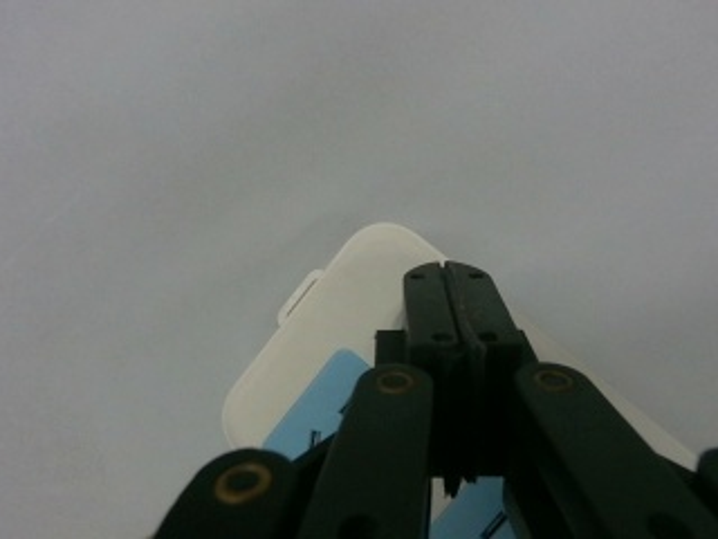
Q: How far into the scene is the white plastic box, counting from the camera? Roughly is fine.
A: About 12 centimetres
